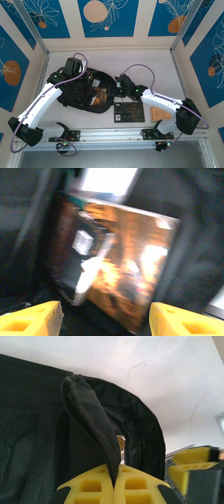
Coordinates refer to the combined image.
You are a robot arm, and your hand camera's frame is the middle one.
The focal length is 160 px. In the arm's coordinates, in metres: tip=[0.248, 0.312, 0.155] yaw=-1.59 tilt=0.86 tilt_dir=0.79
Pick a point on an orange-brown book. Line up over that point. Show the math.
Orange-brown book: at (125, 264)
Going straight down, the gripper lands at: (175, 287)
Offset right in the picture ≈ -0.054 m
Offset up in the picture ≈ 0.027 m
Picture right, in the arm's axes = (cos(yaw), sin(yaw)) = (cos(-1.59), sin(-1.59)) = (-0.019, -1.000)
Picture up, in the arm's axes = (-sin(yaw), cos(yaw)) = (1.000, -0.019)
Move = offset right × picture right + offset up × picture up = -0.054 × (-0.019, -1.000) + 0.027 × (1.000, -0.019) = (0.028, 0.053) m
Target = tip + move = (0.248, 0.312) + (0.028, 0.053) = (0.276, 0.365) m
Length of the move = √(0.028² + 0.053²) = 0.060 m
Lined up to begin with (within 0.02 m)? 0.060 ≥ 0.02, so no
